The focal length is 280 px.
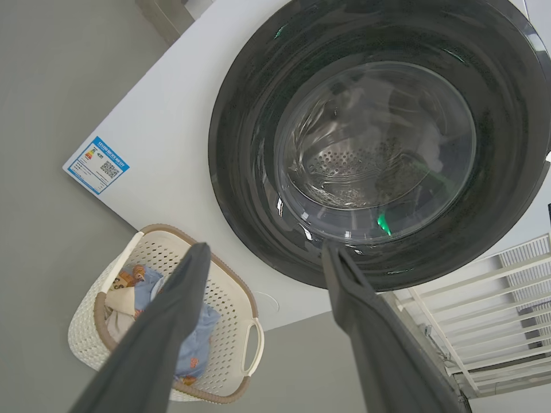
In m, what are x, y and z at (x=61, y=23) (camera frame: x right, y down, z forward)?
(-0.519, -0.446, 0.643)

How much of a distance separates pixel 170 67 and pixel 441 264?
0.517m

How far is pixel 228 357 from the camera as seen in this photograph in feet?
1.698

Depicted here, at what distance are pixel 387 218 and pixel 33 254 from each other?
0.571 m

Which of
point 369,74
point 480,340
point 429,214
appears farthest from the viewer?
point 480,340

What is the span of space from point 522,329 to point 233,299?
6.957ft

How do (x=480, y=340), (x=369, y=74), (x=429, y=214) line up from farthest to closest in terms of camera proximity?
1. (x=480, y=340)
2. (x=429, y=214)
3. (x=369, y=74)

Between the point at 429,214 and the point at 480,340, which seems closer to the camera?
the point at 429,214

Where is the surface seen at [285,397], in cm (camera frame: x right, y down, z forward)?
(2.6, 48.6, 71.9)

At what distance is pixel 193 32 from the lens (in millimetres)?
338

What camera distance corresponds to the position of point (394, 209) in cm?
49.5

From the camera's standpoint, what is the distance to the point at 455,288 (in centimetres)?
162.6

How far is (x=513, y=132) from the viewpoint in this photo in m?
0.355

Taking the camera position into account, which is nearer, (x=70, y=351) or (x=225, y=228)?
(x=70, y=351)

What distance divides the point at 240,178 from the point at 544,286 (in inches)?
76.37

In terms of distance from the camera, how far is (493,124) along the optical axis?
1.189 ft

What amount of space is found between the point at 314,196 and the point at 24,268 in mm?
462

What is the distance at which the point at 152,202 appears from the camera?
504mm

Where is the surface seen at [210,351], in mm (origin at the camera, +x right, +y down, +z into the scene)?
(-126, 283, 551)

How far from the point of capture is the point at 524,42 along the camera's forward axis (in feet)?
0.950

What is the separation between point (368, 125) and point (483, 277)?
1.601 meters

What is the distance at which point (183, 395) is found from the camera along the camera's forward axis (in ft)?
1.329

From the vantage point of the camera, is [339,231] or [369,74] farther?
[339,231]
